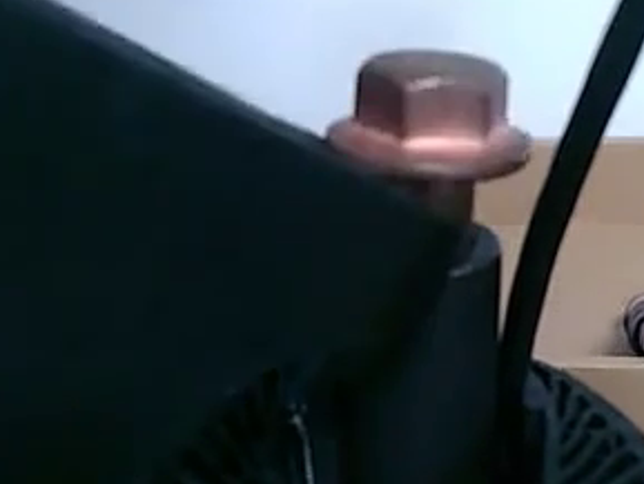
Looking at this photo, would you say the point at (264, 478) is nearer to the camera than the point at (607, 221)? yes
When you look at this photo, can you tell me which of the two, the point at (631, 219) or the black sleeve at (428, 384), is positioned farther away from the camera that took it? the point at (631, 219)
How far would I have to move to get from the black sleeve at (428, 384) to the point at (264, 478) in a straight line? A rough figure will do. 23 millimeters
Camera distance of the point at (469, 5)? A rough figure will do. 466 millimeters
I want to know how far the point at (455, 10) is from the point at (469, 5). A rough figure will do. 7 millimeters
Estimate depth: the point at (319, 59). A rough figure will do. 520 millimeters
